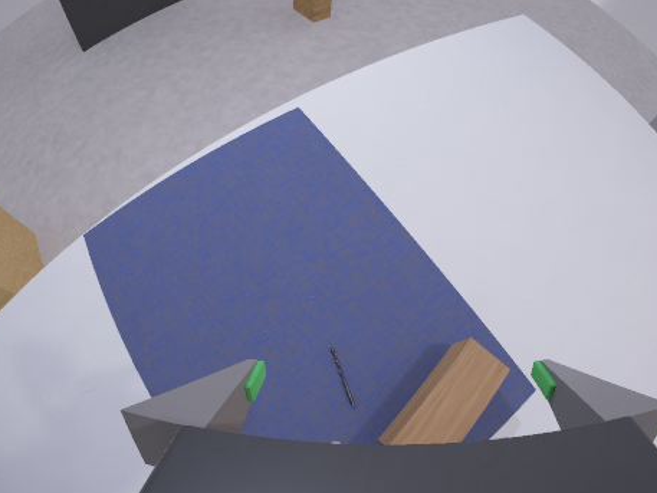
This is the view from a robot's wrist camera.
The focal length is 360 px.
What is the depth value of the block seen at <449, 397>? Report lengths in centimeters.
Answer:
around 25 cm
Give me the difference in range between the surface at <125, 6> and the surface at <493, 213>, the first being farther. Report lengths in centimeters.
Answer:
around 138 cm
Pick the farther one: the surface at <331, 268> or the surface at <495, 16>.
Answer:
the surface at <495, 16>
Which has the larger depth value, the surface at <420, 345> or the surface at <171, 52>?
Answer:
the surface at <171, 52>
For this image, determine the depth of the surface at <350, 374>. Report lengths in centimeters.
Answer:
around 31 cm
